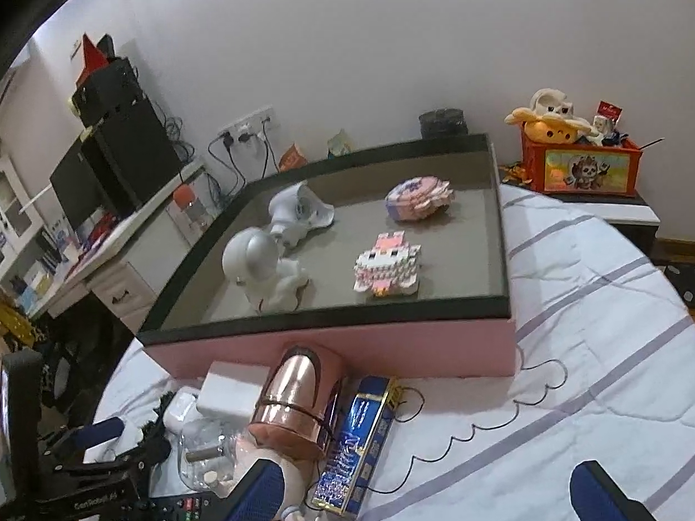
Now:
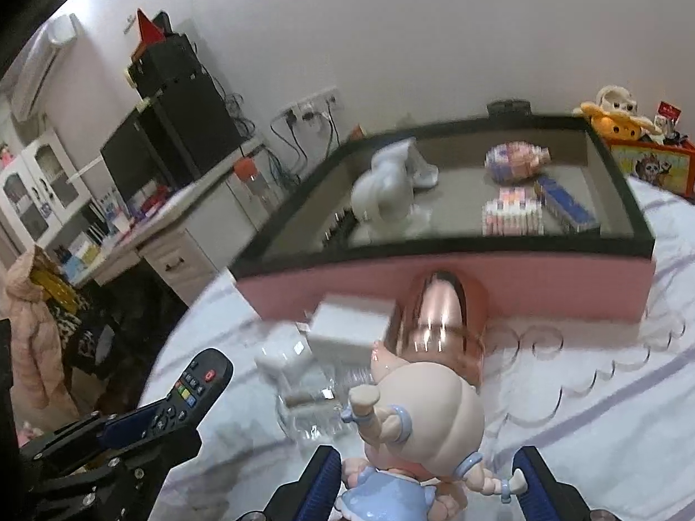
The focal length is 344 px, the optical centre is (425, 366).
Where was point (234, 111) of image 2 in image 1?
[174, 134]
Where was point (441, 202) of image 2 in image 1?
[331, 246]
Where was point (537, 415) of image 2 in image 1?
[386, 485]
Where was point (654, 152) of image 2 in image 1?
[591, 153]
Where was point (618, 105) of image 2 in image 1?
[552, 109]
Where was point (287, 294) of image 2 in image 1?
[185, 360]
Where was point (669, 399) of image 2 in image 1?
[534, 463]
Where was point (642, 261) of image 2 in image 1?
[496, 321]
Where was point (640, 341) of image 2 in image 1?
[509, 397]
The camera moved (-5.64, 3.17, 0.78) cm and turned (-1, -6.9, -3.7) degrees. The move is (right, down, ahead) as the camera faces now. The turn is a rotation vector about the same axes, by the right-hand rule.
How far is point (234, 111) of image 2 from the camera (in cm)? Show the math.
In image 1: (174, 134)
Lens distortion: too large to triangulate
Depth by eye ≈ 87.1 cm
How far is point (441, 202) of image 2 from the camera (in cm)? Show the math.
In image 1: (331, 246)
Lens distortion: too large to triangulate
Depth by eye ≈ 29.0 cm
